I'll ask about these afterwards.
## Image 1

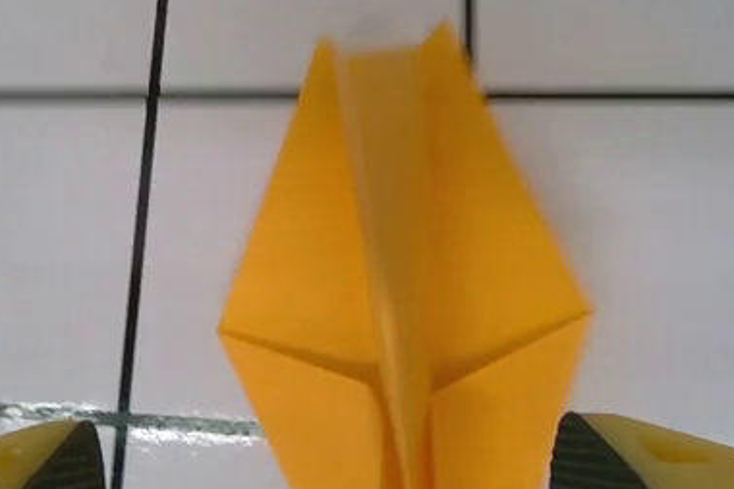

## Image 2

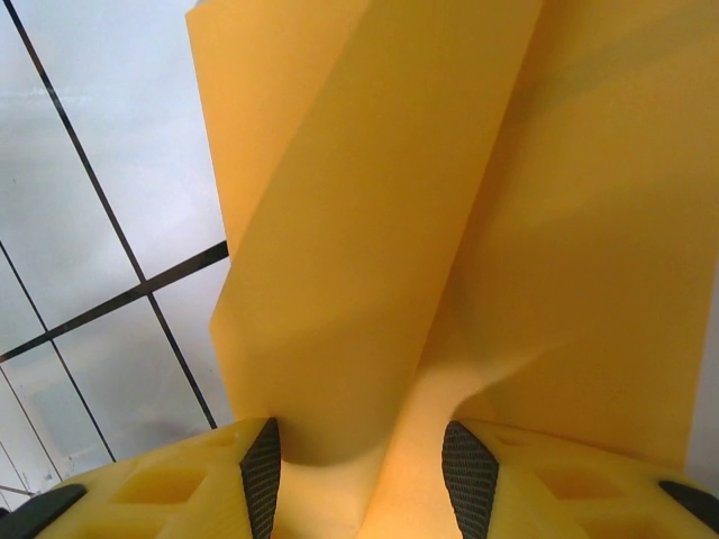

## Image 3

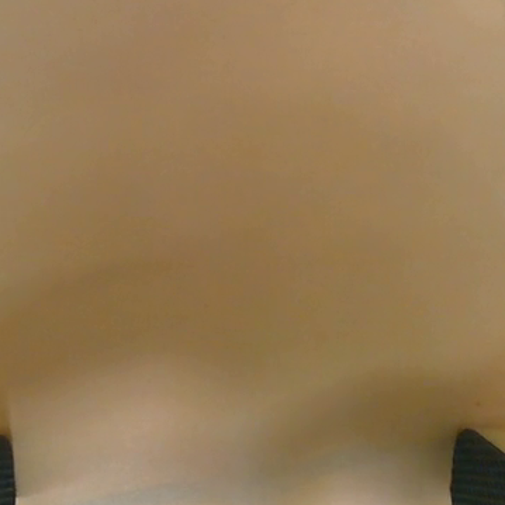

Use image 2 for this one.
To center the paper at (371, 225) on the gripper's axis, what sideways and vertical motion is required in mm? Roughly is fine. right 0, up 45
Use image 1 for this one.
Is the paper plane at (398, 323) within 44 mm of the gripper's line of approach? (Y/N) N.
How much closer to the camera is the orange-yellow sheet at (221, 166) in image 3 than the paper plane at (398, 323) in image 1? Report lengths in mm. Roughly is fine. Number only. 119
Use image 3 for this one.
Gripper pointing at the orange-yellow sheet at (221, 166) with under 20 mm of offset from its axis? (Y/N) N.
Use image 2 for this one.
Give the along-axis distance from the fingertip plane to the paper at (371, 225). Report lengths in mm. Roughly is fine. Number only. 6
